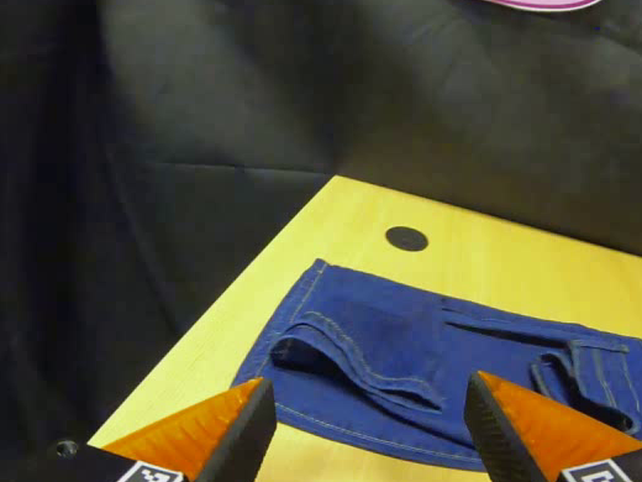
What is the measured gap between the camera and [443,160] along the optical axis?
53.7 centimetres

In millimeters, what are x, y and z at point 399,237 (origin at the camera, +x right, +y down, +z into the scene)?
(98, -4, 488)

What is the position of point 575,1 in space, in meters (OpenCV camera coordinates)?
(0.301, -0.332, 0.321)

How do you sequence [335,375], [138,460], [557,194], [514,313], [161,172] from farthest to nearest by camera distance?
1. [161,172]
2. [557,194]
3. [514,313]
4. [335,375]
5. [138,460]

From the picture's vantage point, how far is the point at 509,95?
0.442 m

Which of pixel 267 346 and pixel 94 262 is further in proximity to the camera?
pixel 94 262

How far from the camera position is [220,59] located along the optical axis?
20.26 inches

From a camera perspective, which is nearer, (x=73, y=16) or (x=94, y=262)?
(x=73, y=16)

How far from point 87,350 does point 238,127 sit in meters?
0.526

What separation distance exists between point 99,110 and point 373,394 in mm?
636

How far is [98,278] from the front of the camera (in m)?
0.630

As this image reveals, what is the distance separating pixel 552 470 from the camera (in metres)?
0.071

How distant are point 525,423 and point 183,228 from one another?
2.114ft

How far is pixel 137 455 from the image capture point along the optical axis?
0.284 feet

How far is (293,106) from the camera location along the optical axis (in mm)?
544

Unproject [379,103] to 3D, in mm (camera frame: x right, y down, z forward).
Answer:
(78, -218, 515)

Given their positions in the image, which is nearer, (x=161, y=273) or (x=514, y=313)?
(x=514, y=313)

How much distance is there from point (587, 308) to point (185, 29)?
2.305 feet

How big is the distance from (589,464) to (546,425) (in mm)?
32

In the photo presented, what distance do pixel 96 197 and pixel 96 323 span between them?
0.257 meters

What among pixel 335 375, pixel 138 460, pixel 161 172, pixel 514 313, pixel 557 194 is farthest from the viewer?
pixel 161 172

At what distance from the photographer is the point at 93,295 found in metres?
0.625

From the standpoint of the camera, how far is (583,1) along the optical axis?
0.316 m
